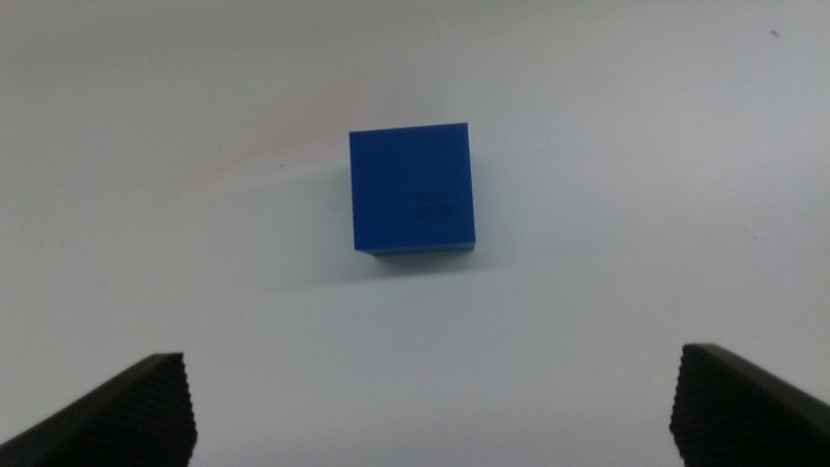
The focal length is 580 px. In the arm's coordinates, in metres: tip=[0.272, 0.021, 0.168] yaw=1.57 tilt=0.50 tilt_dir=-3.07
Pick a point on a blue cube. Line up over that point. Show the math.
Blue cube: pixel (410, 161)
Where the gripper would land: (442, 354)
Gap right in the image ≈ -0.012 m
Gap up in the image ≈ 0.081 m
Image right, in the arm's axes = (cos(yaw), sin(yaw)) = (cos(1.57), sin(1.57)) = (0.001, 1.000)
Image up, in the arm's axes = (-sin(yaw), cos(yaw)) = (-1.000, 0.001)
Move = gap right · image right + gap up · image up = -0.012 · (0.001, 1.000) + 0.081 · (-1.000, 0.001) = (-0.081, -0.012) m
Goal = tip + move = (0.272, 0.021) + (-0.081, -0.012) = (0.191, 0.009) m
Length of the move = √((-0.081)² + (-0.012)²) = 0.082 m
Already lined up (within 0.02 m)? 0.082 ≥ 0.02, so no
